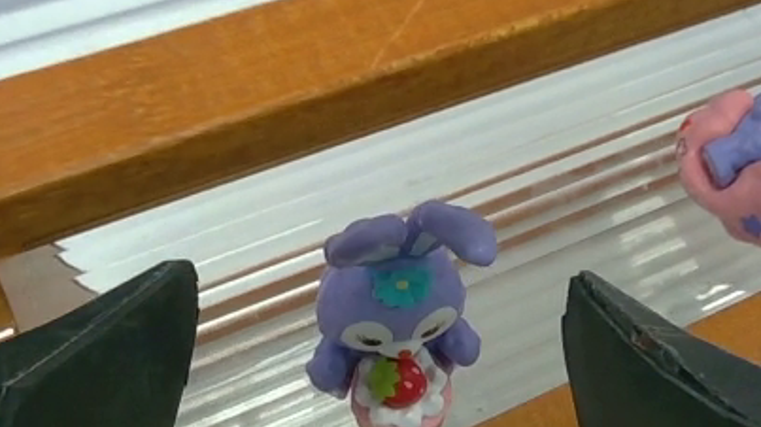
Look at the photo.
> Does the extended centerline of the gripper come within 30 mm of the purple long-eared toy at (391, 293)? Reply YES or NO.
YES
